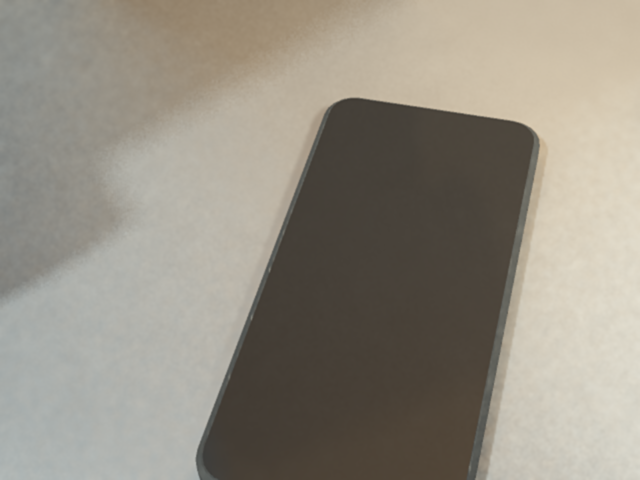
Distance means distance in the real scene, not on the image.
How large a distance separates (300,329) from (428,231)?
51 millimetres

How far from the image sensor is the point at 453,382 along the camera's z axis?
283mm

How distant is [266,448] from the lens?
10.75 inches

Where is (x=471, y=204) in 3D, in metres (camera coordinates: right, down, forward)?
(0.046, -0.011, 0.322)

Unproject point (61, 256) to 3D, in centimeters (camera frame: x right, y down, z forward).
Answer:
(-8.0, 0.5, 32.8)

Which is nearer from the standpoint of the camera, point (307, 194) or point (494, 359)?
point (494, 359)

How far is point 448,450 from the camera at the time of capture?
270 mm

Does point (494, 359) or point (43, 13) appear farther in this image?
point (43, 13)

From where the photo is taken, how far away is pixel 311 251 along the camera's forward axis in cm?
31.4

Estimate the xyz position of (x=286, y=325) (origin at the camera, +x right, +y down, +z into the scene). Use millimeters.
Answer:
(-9, 24, 297)

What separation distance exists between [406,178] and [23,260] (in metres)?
0.121

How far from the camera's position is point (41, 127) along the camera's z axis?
36.5 centimetres

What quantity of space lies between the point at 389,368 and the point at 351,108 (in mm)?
102

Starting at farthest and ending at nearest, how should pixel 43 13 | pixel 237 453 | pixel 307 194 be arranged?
pixel 43 13
pixel 307 194
pixel 237 453

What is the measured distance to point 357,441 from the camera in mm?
273

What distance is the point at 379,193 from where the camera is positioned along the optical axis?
32.7 centimetres

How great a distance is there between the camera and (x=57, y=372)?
0.301m

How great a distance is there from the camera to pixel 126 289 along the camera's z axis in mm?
318

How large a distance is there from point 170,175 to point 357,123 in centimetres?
6.3

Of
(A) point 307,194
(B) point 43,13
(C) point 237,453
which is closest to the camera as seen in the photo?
(C) point 237,453

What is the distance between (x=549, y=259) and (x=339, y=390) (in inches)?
3.15

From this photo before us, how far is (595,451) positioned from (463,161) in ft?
0.332

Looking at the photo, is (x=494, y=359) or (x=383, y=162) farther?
(x=383, y=162)
